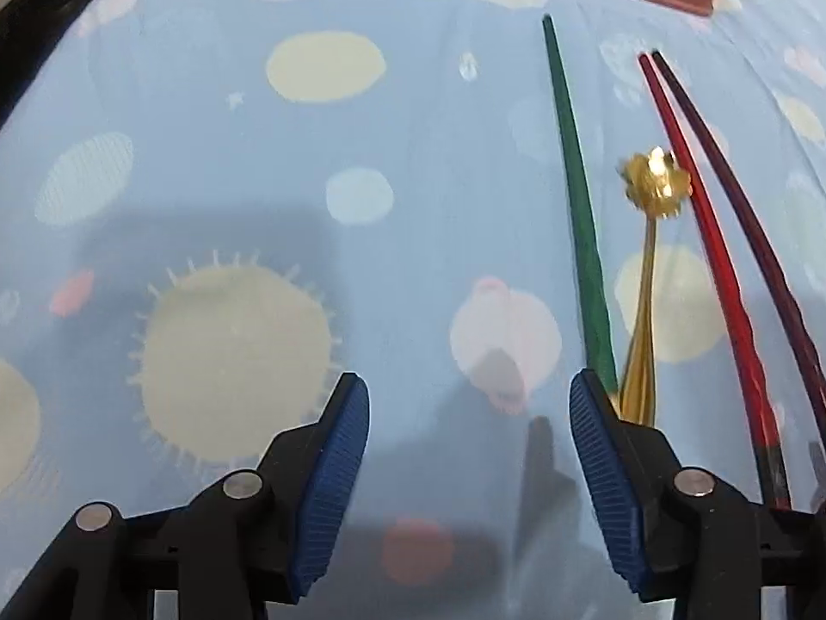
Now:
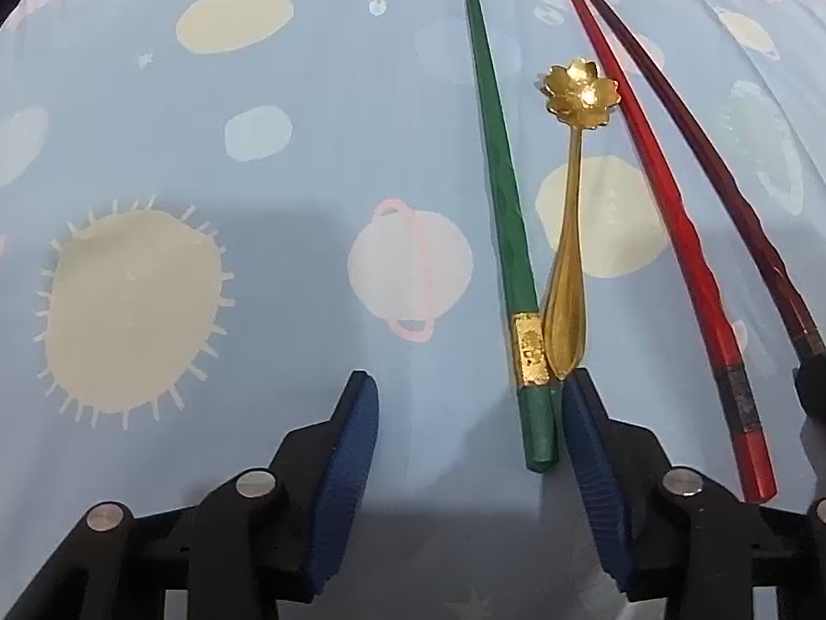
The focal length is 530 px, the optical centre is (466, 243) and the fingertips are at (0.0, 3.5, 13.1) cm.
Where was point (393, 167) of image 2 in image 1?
[489, 245]
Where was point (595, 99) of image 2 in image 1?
[671, 192]
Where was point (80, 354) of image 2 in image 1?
[181, 403]
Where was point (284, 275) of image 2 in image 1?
[391, 344]
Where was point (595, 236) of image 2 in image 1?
[665, 323]
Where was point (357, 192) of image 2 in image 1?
[456, 267]
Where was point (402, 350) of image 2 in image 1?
[497, 419]
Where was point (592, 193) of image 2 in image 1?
[663, 282]
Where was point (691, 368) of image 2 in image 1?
[736, 448]
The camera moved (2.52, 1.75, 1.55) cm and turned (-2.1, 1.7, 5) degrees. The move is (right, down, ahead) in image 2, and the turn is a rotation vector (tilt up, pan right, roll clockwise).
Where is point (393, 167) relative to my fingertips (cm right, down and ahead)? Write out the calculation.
Match in image 1: (489, 245)
Lens distortion: small
Without the rotation = (489, 245) rotated by (2.1, -1.7, -5) degrees = (473, 224)
Parallax in x = 473 - 393 = 80 px
Pixels from centre = 473 - 466 = 7 px
Depth = (focal length * move right - pixels from centre * move ahead) / parallax = (530 * 2.52 - 7 * 1.55) / 80 = (1335.6 - 10.85) / 80 = 1324.75 / 80 = 16.6 cm
Right of the camera = (x - centre x) * depth / focal length = (393 - 466) * 16.6 / 530 = -2.3 cm
Down from the camera = (y - centre y) * depth / focal length = (167 - 243) * 16.6 / 530 = -2.4 cm
Offset = (right, down, depth) - fingertips = (-2.3, -2.4, 16.6) - (0.0, 3.5, 13.1) = (-2.3, -5.9, 3.5) cm
Would the fingertips close on that exact spot? no
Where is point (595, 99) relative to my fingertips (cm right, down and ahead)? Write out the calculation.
Match in image 1: (671, 192)
Lens distortion: small
Without the rotation = (671, 192) rotated by (2.1, -1.7, -5) degrees = (648, 156)
Parallax in y = 156 - 99 = 57 px
Pixels from centre = 156 - 243 = -87 px
Depth = (focal length * move down - pixels from centre * move ahead) / parallax = (530 * 1.75 - (-87) * 1.55) / 57 = (927.5 - (-134.85)) / 57 = 1062.35 / 57 = 18.6 cm
Right of the camera ≈ 4.7 cm
Down from the camera ≈ -5.3 cm
Offset = (right, down, depth) - fingertips = (4.7, -5.3, 18.6) - (0.0, 3.5, 13.1) = (4.7, -8.8, 5.5) cm
Would the fingertips close on that exact spot? no
